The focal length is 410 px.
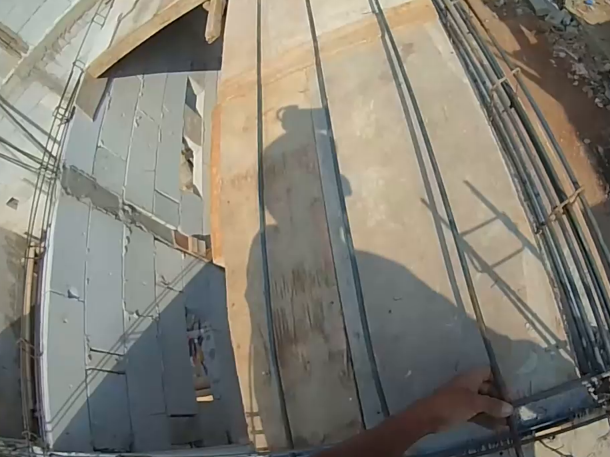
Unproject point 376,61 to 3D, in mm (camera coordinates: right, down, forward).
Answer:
(151, -381, 874)

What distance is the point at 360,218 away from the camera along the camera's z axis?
0.754 m

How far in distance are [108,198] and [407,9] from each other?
60.30 inches

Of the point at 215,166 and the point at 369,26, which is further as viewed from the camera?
the point at 215,166

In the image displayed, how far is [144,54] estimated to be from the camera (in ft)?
7.229

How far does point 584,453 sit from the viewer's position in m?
0.418

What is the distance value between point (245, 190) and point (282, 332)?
1.087 feet

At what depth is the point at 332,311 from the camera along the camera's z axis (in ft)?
2.358

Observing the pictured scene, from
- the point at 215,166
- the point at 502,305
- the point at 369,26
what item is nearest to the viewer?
the point at 502,305

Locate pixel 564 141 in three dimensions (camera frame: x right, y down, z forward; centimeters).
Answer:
(293.8, -103.3, 397.3)

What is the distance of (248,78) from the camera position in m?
1.042

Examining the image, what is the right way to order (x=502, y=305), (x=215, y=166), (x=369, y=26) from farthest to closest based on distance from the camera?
(x=215, y=166) > (x=369, y=26) > (x=502, y=305)

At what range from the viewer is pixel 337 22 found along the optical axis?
3.243ft

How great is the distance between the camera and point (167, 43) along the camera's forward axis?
243.3 centimetres

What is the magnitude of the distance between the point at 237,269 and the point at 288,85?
0.469 meters

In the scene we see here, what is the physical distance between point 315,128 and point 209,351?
1691 millimetres

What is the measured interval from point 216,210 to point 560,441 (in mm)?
845

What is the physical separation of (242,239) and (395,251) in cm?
33.9

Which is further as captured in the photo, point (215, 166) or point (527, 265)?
point (215, 166)

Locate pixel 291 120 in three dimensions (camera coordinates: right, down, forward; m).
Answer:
(-0.037, -0.247, 0.929)

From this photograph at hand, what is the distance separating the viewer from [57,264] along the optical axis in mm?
1413

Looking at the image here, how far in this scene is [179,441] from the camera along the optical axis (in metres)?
1.633
